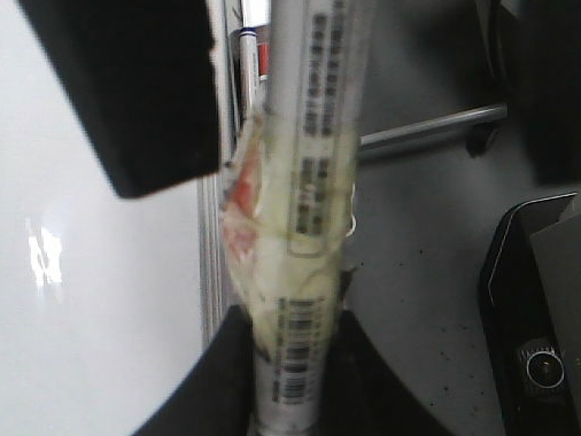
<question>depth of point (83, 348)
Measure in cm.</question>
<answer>21.8cm from the camera.</answer>
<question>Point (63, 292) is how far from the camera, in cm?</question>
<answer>22.2cm.</answer>
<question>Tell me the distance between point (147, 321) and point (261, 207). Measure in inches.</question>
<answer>Straight line: 6.5in.</answer>
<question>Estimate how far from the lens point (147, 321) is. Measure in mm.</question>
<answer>Estimated at 234mm.</answer>
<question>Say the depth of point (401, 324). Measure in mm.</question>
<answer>Its depth is about 1125mm.</answer>
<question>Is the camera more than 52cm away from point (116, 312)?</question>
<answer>no</answer>
